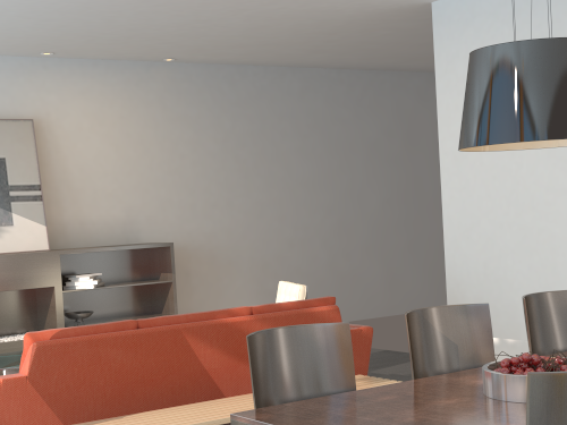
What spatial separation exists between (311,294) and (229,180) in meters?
1.76

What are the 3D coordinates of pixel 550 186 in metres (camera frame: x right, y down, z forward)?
(2.05, -0.20, 7.74)

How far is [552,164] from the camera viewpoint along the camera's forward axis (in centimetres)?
771

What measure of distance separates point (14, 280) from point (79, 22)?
253 centimetres

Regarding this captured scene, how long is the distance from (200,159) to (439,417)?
27.4 feet

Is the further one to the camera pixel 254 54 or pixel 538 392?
pixel 254 54

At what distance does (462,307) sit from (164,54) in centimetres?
697

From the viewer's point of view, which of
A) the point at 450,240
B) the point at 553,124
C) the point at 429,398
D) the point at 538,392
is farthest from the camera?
the point at 450,240

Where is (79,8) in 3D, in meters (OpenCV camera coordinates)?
(-1.64, -1.64, 8.16)

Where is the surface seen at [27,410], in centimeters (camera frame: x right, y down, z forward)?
(-136, 105, 529)

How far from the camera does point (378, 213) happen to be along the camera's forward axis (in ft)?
42.1

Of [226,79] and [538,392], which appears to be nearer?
[538,392]

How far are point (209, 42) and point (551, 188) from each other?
397cm

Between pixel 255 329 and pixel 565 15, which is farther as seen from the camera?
pixel 565 15

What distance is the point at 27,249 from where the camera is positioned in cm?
987

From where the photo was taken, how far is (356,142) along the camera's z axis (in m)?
12.7

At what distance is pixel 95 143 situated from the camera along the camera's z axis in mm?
10705

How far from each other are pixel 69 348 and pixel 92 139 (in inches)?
220

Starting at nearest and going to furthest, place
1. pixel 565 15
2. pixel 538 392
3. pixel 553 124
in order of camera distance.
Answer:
pixel 538 392, pixel 553 124, pixel 565 15

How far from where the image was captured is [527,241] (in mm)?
7953

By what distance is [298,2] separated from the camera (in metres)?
8.44

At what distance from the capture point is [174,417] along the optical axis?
530 cm

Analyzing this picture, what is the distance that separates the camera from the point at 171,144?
11.2 m
